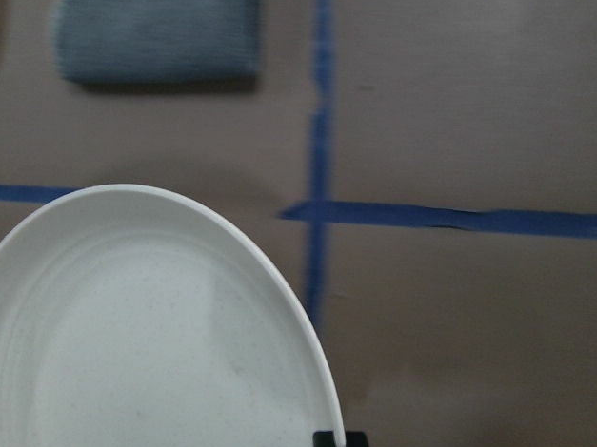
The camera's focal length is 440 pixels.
Operator: Any idea how far the plate located at 140,356 is from the spot at 291,259?
Robot: 0.086 meters
